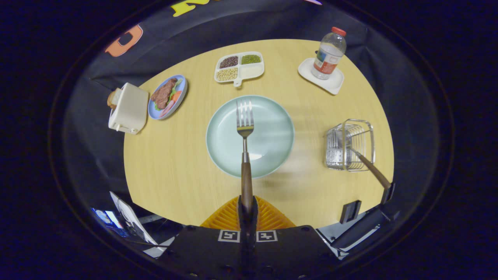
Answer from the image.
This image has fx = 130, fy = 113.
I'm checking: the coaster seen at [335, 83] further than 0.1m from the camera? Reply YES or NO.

YES

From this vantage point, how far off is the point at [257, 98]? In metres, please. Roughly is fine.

0.29m

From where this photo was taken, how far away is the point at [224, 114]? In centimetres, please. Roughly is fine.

30cm

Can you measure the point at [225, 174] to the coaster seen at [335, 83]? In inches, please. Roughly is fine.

17in

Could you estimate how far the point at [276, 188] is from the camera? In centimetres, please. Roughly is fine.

26cm

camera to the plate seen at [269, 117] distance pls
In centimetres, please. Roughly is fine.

29cm

